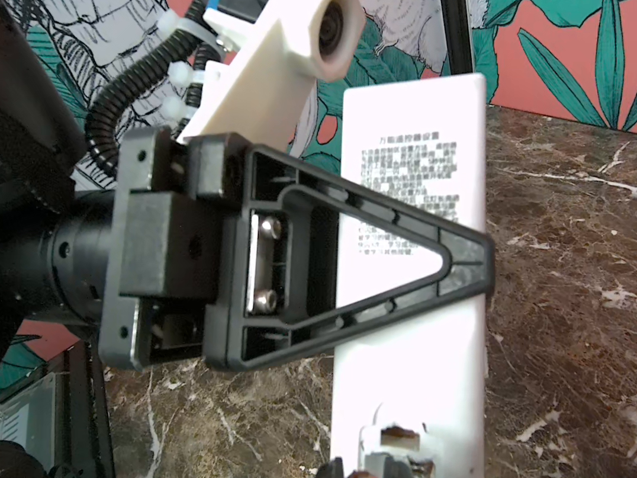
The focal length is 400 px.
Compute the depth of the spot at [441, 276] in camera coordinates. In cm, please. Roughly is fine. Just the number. 11
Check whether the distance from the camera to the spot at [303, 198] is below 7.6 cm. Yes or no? No.
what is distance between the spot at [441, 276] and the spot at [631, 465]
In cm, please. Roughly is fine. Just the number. 26
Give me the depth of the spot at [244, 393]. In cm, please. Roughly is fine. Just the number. 42
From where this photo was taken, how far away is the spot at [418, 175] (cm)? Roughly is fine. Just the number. 13
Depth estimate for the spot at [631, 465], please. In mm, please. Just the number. 247
